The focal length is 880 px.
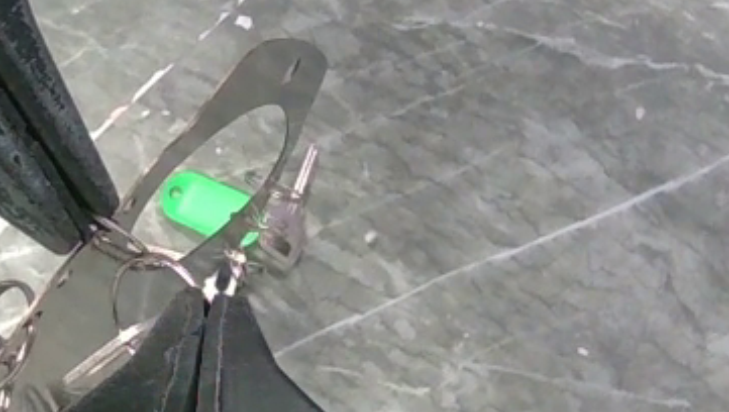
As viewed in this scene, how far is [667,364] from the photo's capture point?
0.38 m

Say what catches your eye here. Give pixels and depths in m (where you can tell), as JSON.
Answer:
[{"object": "keyring", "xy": [235, 116]}, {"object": "keys", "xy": [200, 202], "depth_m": 0.369}]

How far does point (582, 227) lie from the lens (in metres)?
0.39

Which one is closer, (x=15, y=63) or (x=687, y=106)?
(x=15, y=63)

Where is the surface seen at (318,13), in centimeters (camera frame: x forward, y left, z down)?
(39.4, 2.2, -8.7)

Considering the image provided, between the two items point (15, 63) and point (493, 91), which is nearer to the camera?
point (15, 63)

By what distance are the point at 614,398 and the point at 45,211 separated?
295 millimetres

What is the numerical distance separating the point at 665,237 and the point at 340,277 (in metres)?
0.14

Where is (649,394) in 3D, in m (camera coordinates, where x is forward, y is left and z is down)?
(0.376, -0.114, 0.077)

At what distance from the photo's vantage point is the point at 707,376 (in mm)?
380

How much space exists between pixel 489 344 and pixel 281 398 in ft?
0.94

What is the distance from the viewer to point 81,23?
0.38m

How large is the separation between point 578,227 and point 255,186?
0.14 metres

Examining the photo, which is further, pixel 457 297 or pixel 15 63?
pixel 457 297

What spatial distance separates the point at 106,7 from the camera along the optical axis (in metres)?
0.38

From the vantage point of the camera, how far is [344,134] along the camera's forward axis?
0.38m

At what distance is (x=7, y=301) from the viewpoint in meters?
0.35

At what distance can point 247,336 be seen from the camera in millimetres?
120
